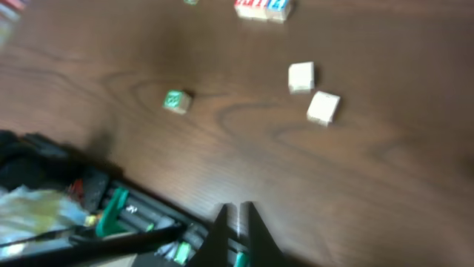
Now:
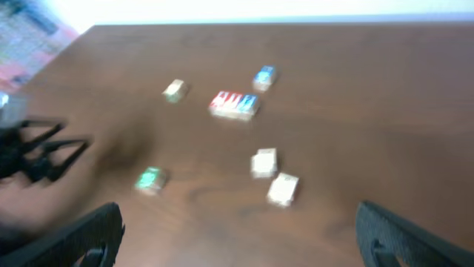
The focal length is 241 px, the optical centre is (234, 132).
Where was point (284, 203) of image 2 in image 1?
[326, 122]
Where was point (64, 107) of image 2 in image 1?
[77, 19]
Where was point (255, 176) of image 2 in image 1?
[294, 89]
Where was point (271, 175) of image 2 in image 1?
[311, 90]
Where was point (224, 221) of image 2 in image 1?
[258, 140]
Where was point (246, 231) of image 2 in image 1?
[282, 151]
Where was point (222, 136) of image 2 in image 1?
[253, 44]
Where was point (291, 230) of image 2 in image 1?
[331, 150]
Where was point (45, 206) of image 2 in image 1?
[85, 126]
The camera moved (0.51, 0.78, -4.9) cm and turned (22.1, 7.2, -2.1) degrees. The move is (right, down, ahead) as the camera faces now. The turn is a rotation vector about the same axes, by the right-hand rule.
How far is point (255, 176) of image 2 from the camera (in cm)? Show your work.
Same point in image 1: (294, 89)
Lens distortion: small
With the camera's turn undone = (294, 89) rotated by (-22.1, -7.2, 2.1) degrees = (262, 185)
Disparity in y = 185 - 176 = 9 px, too small to triangulate
Estimated depth ≈ 42.5 cm
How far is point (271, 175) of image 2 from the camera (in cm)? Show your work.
Same point in image 1: (311, 90)
Lens distortion: small
With the camera's turn undone = (311, 90) rotated by (-22.1, -7.2, 2.1) degrees = (279, 186)
Disparity in y = 186 - 175 = 11 px
Pixels from centre = 186 - 132 = 54 px
Depth = (focal length * move down - pixels from centre * move ahead) / disparity = (241 * 0.78 - 54 * (-4.9)) / 11 = (187.98 - (-264.6)) / 11 = 452.58 / 11 = 41.1 cm
